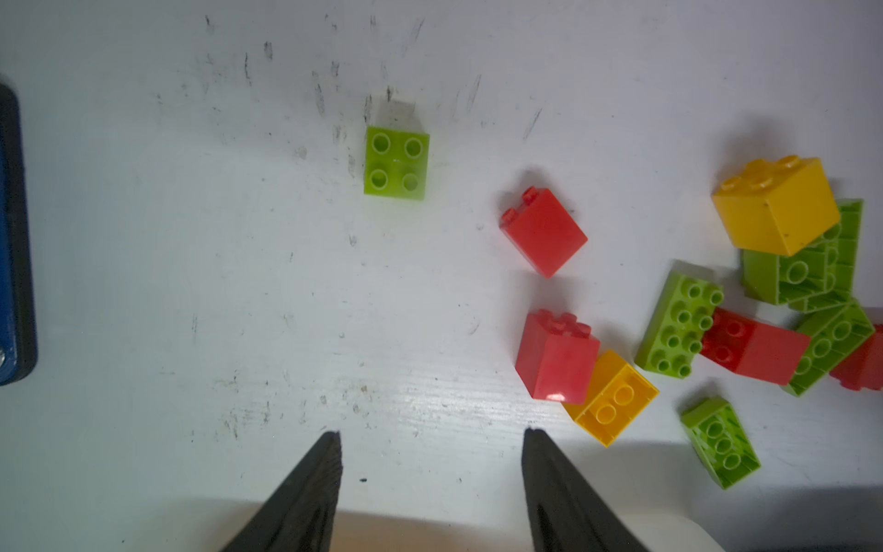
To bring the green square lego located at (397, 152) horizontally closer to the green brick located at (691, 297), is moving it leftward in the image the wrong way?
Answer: Yes.
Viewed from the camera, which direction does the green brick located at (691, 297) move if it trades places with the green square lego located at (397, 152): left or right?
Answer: Left.
